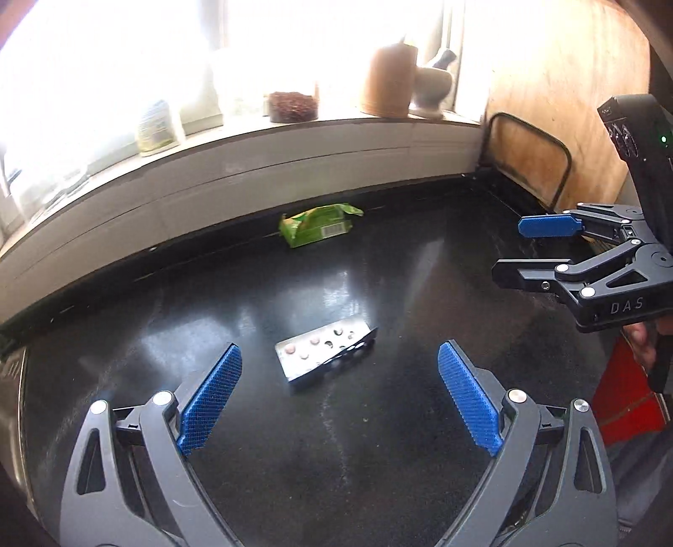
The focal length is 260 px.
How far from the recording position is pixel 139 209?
290mm

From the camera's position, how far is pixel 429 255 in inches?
15.56

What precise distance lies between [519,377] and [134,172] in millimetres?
575

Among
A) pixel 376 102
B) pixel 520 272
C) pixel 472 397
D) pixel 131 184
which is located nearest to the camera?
pixel 472 397

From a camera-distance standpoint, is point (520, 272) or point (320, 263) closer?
point (520, 272)

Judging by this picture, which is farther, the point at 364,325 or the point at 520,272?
the point at 364,325

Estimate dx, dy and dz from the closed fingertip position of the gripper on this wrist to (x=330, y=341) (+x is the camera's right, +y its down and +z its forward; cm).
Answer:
(-0.8, 4.3, 15.5)

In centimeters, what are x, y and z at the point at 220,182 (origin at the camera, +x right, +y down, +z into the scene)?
(-17.1, -13.1, 33.3)

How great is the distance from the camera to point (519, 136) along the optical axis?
1.281 feet

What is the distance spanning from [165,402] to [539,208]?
0.666m

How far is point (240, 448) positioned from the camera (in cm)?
19.7

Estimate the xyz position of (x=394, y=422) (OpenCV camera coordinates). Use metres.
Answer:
(0.057, 0.150, 0.224)

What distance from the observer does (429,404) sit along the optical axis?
236 millimetres

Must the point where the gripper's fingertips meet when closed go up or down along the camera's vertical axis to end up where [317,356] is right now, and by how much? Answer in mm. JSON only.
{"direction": "down", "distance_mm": 57}

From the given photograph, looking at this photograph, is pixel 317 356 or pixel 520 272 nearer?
pixel 520 272

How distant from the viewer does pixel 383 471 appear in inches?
7.41

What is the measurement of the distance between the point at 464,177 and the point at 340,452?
599 millimetres

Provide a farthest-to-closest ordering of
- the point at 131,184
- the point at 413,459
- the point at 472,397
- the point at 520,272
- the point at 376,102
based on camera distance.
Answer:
1. the point at 376,102
2. the point at 131,184
3. the point at 413,459
4. the point at 520,272
5. the point at 472,397

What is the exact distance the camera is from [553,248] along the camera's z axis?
43.1 centimetres

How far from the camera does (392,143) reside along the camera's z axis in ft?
1.362

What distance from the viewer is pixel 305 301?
12.91 inches

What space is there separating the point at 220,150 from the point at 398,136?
11.89 inches

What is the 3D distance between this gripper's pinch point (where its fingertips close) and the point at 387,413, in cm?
15.5

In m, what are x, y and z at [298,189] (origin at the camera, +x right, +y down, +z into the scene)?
(-0.064, -0.135, 0.403)

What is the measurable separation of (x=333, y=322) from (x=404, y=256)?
0.161 m

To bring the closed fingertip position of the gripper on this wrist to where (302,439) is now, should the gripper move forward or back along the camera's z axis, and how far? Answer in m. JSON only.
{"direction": "forward", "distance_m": 0.080}

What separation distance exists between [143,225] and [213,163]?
14.7 cm
